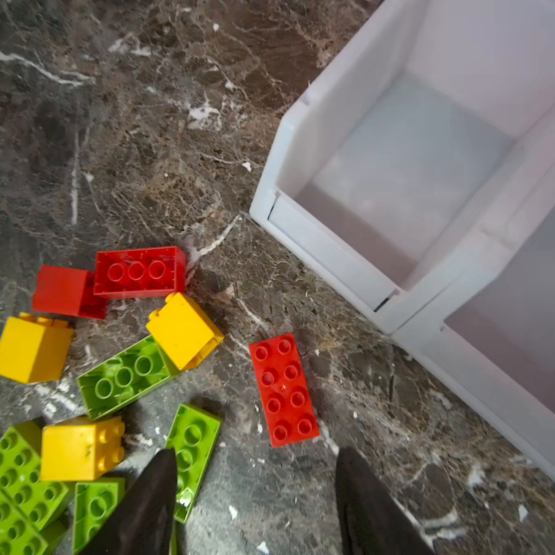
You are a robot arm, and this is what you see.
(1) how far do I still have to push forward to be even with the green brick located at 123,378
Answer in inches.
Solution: approximately 4.3 in
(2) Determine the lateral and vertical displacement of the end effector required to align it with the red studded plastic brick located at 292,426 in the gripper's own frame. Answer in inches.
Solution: right by 1.0 in and down by 3.1 in
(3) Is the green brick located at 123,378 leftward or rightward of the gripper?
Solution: left
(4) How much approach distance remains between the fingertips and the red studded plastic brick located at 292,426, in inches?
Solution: approximately 3.2 in
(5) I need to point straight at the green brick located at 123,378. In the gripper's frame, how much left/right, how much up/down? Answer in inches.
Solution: left by 3.7 in and down by 2.7 in
